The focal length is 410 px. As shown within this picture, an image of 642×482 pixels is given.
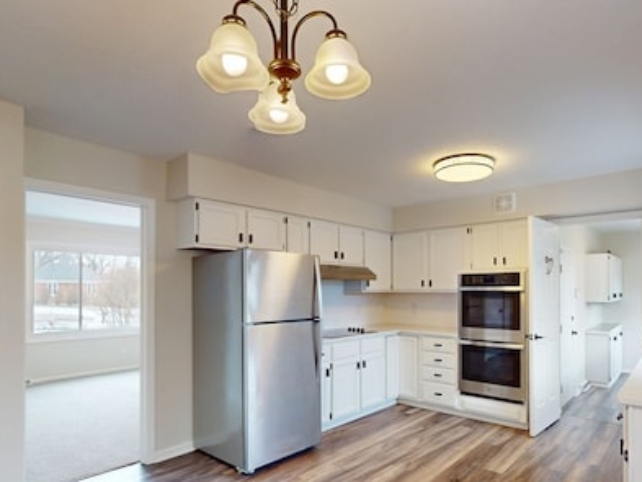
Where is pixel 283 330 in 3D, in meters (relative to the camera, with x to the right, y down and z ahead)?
(-0.29, 0.75, 3.31)

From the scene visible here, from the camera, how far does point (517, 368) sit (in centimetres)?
374

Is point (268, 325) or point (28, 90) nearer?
point (28, 90)

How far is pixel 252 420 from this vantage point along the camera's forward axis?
3019mm

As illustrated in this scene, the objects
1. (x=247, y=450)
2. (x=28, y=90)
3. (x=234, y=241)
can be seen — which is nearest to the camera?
(x=28, y=90)

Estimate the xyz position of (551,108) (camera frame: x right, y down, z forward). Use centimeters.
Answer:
(138, -77, 247)

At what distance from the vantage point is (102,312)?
7357mm

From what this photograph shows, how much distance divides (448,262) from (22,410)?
13.2 ft

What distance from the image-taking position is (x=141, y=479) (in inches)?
116

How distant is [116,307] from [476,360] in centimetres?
629

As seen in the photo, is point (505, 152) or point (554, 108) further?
point (505, 152)

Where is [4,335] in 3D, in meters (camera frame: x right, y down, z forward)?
(-1.81, 0.57, 2.46)

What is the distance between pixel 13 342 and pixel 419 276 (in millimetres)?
3909

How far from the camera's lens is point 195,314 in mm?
3595

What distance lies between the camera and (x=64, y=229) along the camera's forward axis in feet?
22.8

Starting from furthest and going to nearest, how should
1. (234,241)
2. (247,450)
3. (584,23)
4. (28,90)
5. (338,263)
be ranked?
(338,263), (234,241), (247,450), (28,90), (584,23)

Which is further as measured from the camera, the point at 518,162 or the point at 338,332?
the point at 338,332

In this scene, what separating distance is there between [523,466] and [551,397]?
1176 mm

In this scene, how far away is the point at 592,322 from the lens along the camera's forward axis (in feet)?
19.3

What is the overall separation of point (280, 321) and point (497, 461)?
2.06m

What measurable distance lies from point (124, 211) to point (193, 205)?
3.26 meters

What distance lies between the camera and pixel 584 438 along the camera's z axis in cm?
342

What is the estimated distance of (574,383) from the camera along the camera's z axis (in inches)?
188
